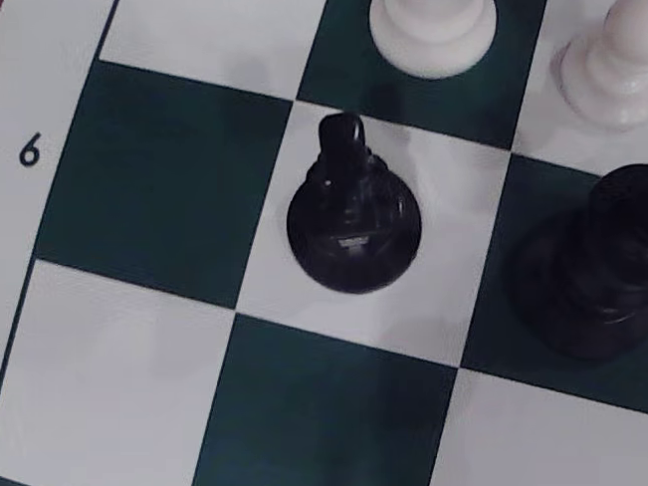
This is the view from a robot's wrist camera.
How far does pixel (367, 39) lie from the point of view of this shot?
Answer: about 21.1 cm
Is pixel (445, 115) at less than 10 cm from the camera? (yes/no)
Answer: no
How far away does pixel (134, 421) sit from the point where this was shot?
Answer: about 20.1 cm
